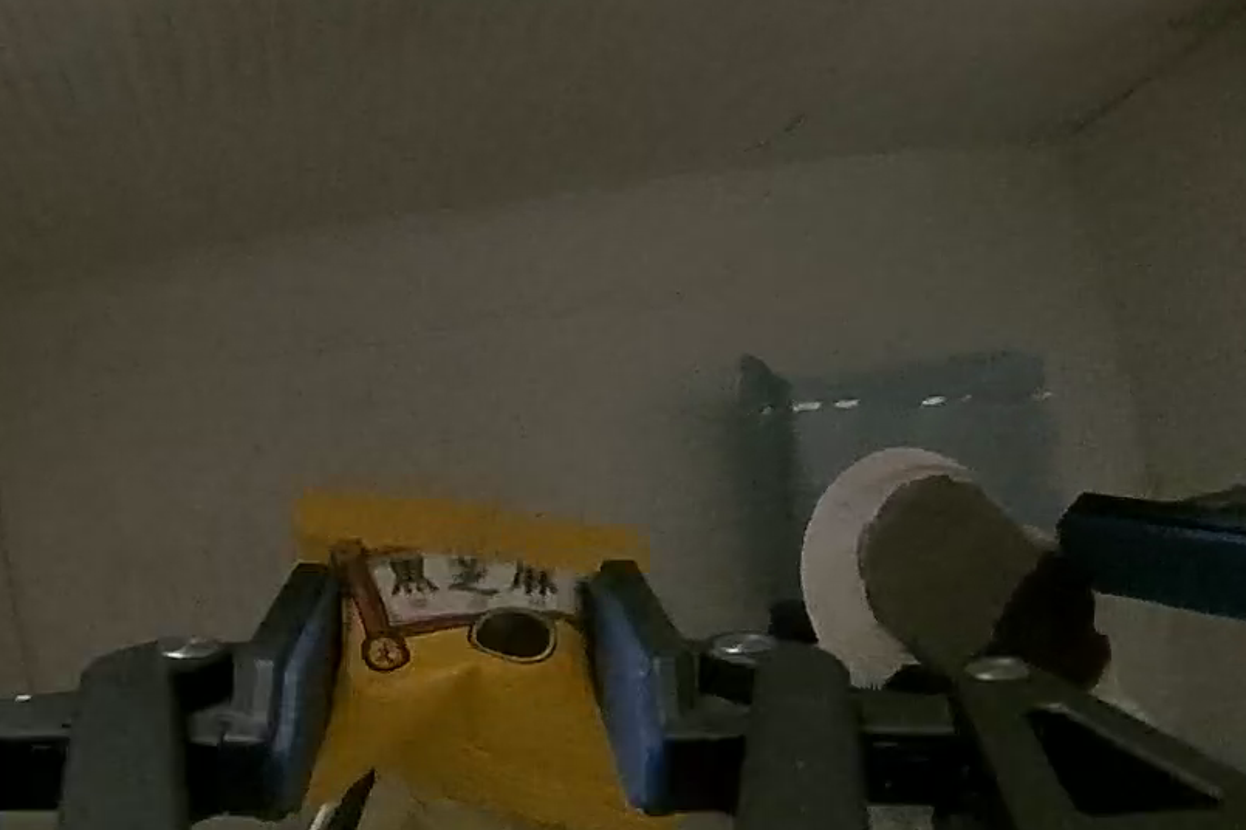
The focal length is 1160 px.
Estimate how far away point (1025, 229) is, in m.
0.266
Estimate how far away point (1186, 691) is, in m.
0.244
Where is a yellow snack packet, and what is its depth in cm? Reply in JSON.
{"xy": [463, 692], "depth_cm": 13.4}
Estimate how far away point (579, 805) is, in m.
0.139
